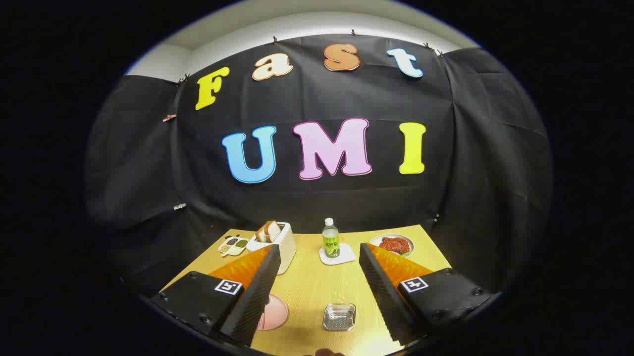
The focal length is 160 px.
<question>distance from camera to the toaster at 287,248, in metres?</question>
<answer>0.594 metres</answer>
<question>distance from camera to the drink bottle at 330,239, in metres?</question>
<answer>0.562 metres</answer>
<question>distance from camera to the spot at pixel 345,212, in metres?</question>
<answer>0.882 metres</answer>
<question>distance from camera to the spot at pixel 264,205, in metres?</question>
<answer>0.908 metres</answer>
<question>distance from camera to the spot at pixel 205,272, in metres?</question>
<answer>0.480 metres</answer>
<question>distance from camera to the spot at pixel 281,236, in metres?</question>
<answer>0.576 metres</answer>
